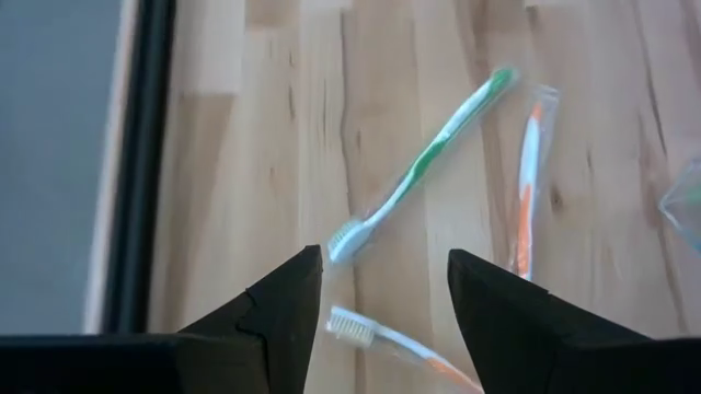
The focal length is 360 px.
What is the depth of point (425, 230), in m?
0.240
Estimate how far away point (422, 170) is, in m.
0.247
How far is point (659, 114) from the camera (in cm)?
25.7
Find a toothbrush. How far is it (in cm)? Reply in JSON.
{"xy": [354, 233], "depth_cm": 23.8}
